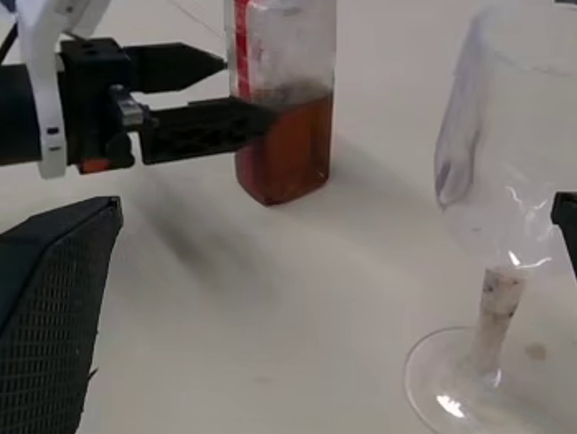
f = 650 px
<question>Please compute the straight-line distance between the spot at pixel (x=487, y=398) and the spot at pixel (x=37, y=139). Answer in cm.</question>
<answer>roughly 23.5 centimeters</answer>
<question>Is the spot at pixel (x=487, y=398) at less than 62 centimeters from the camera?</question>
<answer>yep</answer>
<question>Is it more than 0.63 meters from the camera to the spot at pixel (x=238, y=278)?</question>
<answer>nope</answer>
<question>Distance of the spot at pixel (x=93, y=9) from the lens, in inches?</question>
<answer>roughly 11.3 inches</answer>
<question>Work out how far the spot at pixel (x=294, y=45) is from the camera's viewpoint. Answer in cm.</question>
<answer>roughly 33.3 centimeters</answer>
